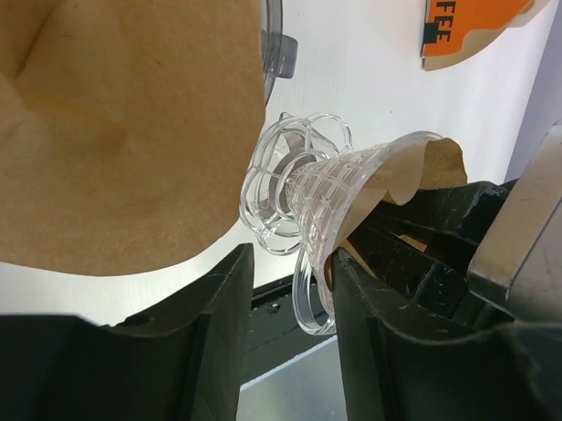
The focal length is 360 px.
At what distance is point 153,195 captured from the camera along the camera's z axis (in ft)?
0.31

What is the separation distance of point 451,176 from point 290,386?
0.48m

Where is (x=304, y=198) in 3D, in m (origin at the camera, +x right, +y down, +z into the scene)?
(0.012, -0.006, 0.187)

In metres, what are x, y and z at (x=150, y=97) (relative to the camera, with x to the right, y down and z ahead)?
(-0.037, -0.032, 0.100)

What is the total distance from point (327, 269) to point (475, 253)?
7.9 cm

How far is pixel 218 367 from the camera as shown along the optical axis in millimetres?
83

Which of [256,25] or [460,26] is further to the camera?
[460,26]

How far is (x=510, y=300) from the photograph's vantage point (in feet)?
0.21

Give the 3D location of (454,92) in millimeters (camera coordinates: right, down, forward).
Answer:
(265, -180, 534)

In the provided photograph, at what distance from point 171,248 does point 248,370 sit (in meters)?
0.43

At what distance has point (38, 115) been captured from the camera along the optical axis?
8.3 centimetres

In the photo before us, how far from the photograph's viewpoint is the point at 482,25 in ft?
1.30

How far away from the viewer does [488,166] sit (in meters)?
0.69

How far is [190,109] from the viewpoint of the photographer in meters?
0.09

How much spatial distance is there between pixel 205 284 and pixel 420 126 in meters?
0.49

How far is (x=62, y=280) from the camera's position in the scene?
0.30 metres

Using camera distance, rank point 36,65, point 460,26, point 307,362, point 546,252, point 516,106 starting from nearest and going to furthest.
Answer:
point 546,252 < point 36,65 < point 460,26 < point 307,362 < point 516,106

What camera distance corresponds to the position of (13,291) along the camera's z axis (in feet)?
0.92

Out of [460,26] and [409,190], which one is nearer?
[409,190]

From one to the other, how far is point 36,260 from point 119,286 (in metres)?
0.28

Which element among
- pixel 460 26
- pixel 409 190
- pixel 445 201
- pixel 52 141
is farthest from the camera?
pixel 460 26

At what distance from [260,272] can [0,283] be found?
0.812 ft
